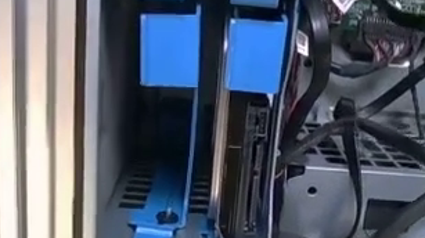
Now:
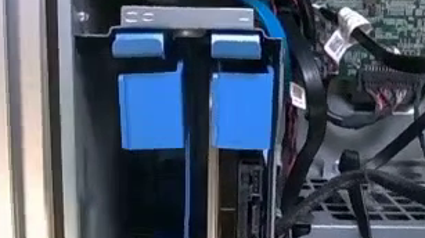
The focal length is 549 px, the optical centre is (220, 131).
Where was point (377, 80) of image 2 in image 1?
[377, 32]
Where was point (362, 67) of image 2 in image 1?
[363, 18]
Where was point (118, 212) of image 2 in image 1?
[123, 143]
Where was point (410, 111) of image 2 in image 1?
[405, 64]
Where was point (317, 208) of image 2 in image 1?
[311, 150]
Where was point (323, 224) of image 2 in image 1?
[316, 166]
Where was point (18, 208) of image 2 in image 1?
[21, 133]
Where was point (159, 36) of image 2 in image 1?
out of view
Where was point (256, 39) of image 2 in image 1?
out of view
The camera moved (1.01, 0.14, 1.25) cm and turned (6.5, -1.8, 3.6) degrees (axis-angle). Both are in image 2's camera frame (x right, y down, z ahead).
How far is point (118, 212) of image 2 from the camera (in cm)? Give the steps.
Match in image 1: (123, 143)
Lens distortion: small
Corrected for the turn = (123, 143) rotated by (-6.5, 1.8, -3.6) degrees = (143, 211)
Disparity in x = 143 - 118 = 25 px
Pixels from centre = 143 - 220 = -77 px
Depth = (focal length * move right - pixels from centre * move ahead) / disparity = (549 * 1.01 - (-77) * 1.25) / 25 = (554.49 - (-96.25)) / 25 = 650.74 / 25 = 26.0 cm
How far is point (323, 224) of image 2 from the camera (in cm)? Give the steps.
Match in image 1: (316, 166)
Lens distortion: small
Corrected for the turn = (316, 166) rotated by (-6.5, 1.8, -3.6) degrees = (339, 223)
Disparity in x = 339 - 323 = 16 px
Pixels from centre = 339 - 220 = 119 px
Depth = (focal length * move right - pixels from centre * move ahead) / disparity = (549 * 1.01 - 119 * 1.25) / 16 = (554.49 - 148.75) / 16 = 405.74 / 16 = 25.4 cm
